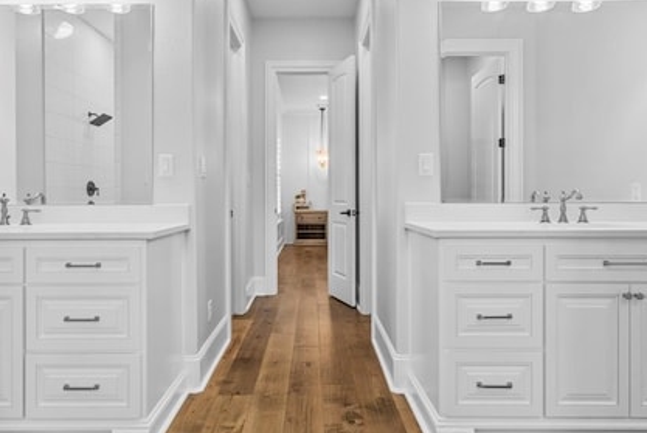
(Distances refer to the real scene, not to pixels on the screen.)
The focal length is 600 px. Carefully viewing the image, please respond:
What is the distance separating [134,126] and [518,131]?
193 cm

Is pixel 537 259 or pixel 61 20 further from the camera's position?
pixel 61 20

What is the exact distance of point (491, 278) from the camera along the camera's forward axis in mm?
2338

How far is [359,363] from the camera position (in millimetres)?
3525

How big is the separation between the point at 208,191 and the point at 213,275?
505 millimetres

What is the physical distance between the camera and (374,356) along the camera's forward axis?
12.1 ft

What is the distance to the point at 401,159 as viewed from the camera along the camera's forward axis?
9.86 feet

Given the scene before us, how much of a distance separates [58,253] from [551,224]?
2.17 meters

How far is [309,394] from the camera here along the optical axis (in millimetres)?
2976

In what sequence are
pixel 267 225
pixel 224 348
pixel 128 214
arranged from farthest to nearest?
pixel 267 225 > pixel 224 348 > pixel 128 214

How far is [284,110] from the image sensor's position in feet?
37.8

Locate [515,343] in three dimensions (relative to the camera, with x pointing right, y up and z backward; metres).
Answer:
(0.73, -0.48, -2.34)

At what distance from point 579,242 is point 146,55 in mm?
2148

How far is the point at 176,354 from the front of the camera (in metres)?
2.87

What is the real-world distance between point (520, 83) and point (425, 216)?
0.84 m

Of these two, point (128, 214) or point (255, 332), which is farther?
point (255, 332)

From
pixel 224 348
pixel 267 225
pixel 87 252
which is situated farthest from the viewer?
pixel 267 225

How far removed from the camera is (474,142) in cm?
299

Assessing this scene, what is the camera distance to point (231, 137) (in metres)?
4.64

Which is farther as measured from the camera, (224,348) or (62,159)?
(224,348)

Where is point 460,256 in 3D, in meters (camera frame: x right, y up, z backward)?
(0.52, -0.15, -2.35)

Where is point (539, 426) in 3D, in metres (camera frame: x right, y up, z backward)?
(0.82, -0.79, -2.34)

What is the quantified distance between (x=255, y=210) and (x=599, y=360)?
3885mm
